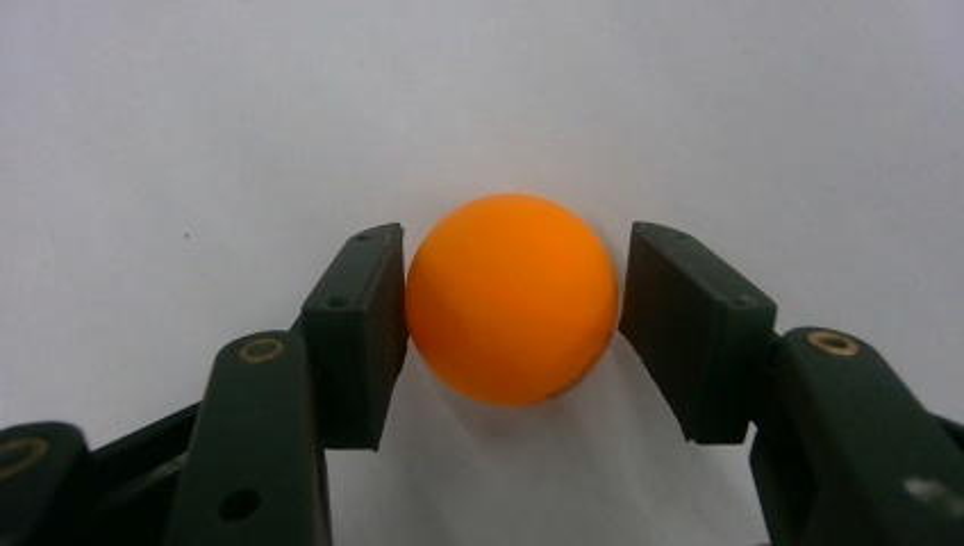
What gripper opening do I need for the small orange ball at (512, 299)? Answer in m. Answer in a sentence. The true width of the small orange ball at (512, 299) is 0.039 m.
